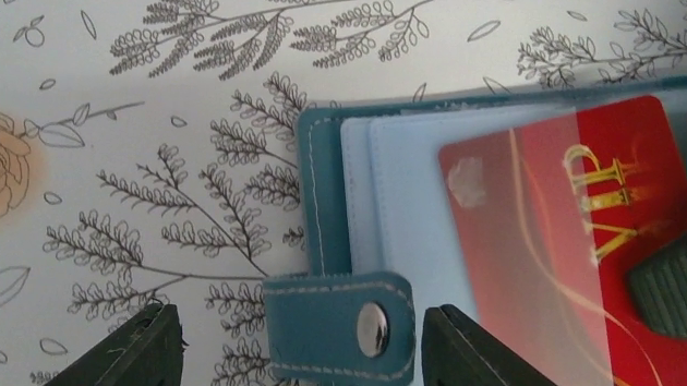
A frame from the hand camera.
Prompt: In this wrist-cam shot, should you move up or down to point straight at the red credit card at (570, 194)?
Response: up

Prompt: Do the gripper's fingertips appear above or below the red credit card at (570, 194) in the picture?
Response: below

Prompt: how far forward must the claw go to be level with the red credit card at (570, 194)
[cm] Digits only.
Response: 2.9

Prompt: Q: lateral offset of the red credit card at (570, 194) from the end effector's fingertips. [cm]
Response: right: 6.5

